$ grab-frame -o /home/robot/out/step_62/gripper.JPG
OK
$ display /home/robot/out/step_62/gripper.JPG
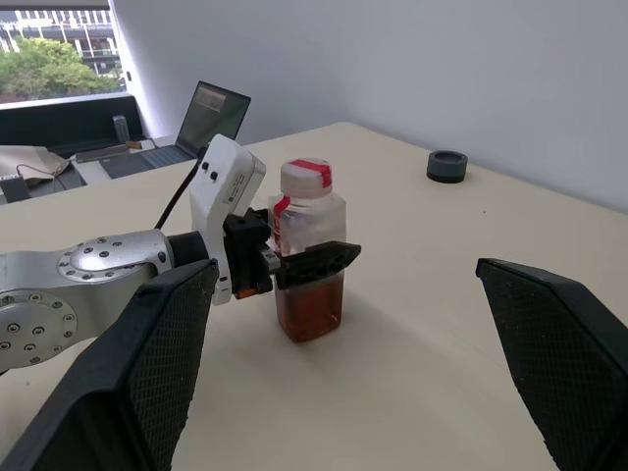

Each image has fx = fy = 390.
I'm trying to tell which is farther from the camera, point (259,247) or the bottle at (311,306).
bottle at (311,306)
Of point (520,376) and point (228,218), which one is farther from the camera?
point (228,218)
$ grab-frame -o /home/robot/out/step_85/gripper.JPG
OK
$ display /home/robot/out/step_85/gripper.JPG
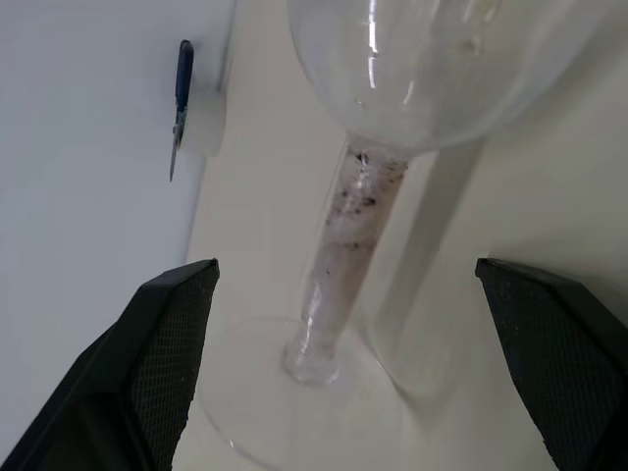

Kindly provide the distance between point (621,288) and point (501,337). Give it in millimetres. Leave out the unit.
30
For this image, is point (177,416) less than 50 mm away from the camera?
no
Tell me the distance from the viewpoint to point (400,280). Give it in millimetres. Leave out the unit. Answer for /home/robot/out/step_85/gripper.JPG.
146
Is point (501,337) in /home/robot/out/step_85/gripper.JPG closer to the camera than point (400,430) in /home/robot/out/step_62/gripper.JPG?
yes
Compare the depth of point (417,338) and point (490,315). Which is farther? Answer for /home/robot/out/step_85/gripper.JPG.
point (417,338)
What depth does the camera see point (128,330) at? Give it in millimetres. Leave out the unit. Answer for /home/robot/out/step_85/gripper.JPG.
65
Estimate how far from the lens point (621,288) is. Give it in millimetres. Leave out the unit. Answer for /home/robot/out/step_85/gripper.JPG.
89
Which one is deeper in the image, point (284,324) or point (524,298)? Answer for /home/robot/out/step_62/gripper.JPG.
point (284,324)
